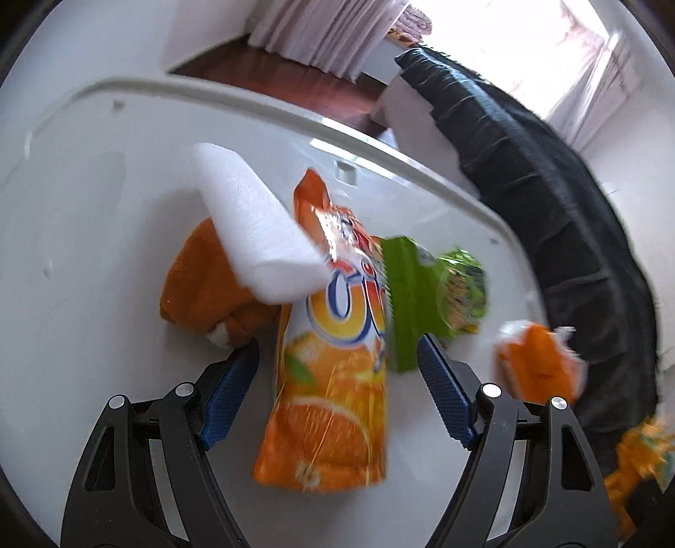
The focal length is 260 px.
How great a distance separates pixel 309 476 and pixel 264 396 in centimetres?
5.1

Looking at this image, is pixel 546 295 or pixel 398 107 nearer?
pixel 546 295

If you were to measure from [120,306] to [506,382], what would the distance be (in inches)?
11.34

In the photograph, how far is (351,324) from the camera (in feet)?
0.308

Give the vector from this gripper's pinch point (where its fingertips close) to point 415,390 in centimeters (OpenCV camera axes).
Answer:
(4.6, 3.6, 1.2)

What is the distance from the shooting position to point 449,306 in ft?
0.419

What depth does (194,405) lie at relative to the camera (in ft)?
0.211

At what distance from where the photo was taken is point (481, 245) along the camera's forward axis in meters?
0.276

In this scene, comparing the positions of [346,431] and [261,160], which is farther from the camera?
[261,160]

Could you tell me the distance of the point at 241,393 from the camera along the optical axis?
0.088m

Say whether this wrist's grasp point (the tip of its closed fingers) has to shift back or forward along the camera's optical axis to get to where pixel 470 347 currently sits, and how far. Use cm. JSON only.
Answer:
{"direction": "forward", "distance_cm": 5.6}

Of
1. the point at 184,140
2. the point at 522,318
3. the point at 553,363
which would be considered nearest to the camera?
the point at 184,140

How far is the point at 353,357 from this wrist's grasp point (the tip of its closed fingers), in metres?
0.044

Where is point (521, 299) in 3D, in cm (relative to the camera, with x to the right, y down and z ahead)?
(23.6, 3.3, 27.8)

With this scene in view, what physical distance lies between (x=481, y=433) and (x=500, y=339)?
19.2 centimetres

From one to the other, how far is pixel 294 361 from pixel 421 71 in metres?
1.085

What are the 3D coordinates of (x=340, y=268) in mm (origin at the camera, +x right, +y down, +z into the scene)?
(0, -2, 103)

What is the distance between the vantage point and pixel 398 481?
10.7cm

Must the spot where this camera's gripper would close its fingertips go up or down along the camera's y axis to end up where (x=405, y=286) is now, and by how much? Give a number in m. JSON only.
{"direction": "up", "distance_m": 0.029}

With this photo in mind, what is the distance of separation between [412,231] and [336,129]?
0.126 meters

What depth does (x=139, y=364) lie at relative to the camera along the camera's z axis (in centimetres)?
8.2

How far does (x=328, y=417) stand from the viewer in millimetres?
73

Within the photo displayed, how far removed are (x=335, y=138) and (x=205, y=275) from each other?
0.203 metres

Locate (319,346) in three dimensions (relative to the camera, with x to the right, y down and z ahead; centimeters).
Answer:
(-0.7, 2.4, 8.4)

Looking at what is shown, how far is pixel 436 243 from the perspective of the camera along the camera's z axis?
22.6 cm

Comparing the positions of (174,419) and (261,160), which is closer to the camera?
(174,419)

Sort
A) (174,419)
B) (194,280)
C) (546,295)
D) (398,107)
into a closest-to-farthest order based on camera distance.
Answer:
(174,419) → (194,280) → (546,295) → (398,107)
